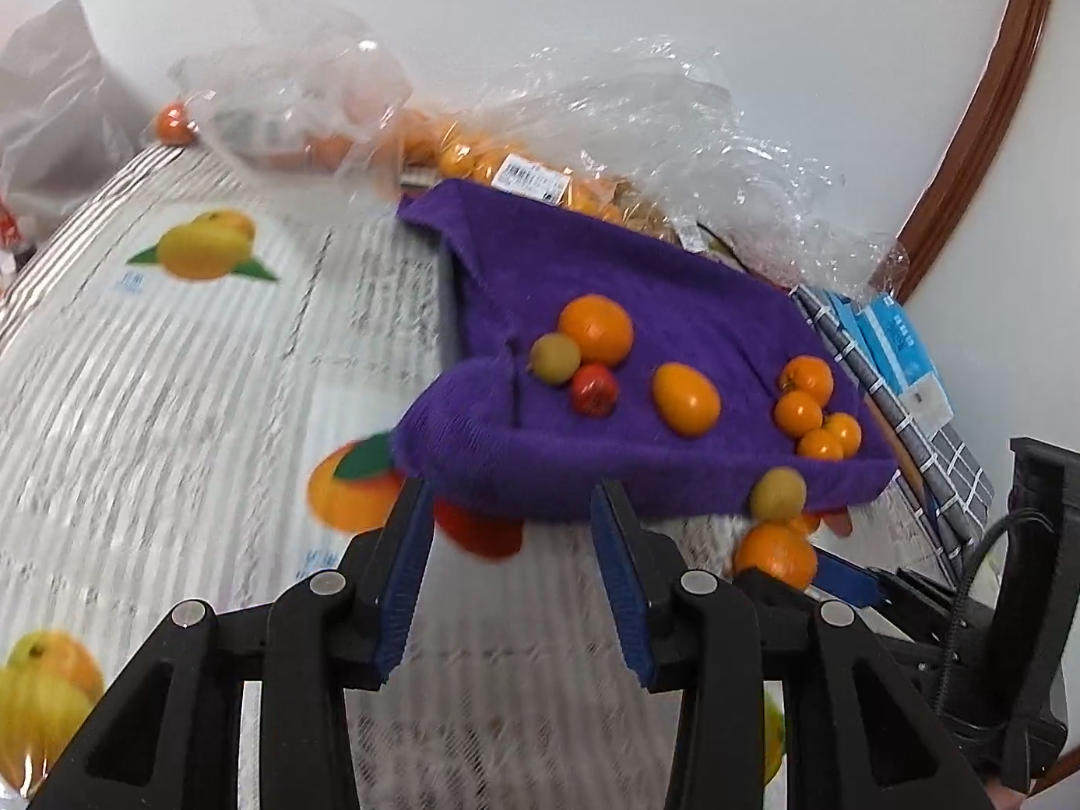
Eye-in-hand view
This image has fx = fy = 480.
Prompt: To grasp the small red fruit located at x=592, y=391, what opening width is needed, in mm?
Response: 24 mm

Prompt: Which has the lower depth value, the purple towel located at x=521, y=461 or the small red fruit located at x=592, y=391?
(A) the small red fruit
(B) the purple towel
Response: B

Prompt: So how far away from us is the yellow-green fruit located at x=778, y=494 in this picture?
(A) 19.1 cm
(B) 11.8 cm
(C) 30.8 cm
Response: A

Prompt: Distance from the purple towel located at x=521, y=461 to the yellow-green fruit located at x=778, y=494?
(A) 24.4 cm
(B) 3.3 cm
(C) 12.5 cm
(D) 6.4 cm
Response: C

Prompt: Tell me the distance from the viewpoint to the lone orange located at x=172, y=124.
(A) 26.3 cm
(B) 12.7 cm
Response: A

